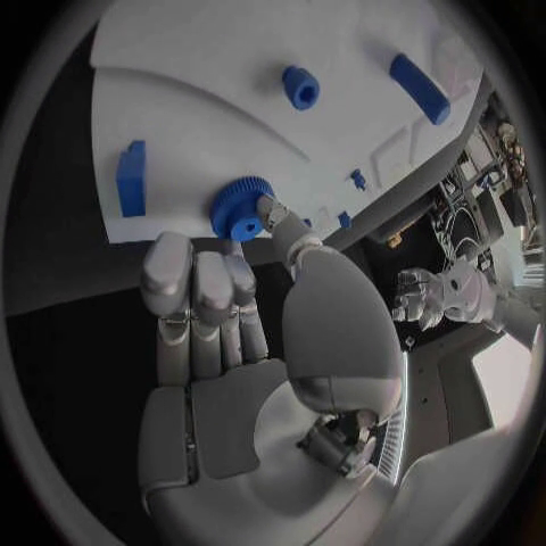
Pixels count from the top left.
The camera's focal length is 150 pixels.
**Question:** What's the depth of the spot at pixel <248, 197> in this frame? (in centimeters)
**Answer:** 11.6 cm.

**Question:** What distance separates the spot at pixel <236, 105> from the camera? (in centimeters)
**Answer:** 5.7 cm.

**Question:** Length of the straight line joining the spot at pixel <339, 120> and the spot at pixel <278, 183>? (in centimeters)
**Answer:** 6.7 cm.

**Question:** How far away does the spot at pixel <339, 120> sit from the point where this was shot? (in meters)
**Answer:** 0.082 m.

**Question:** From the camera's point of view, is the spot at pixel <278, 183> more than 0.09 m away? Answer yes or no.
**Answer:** Yes.

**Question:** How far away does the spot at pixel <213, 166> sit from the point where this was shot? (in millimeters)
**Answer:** 87 mm.

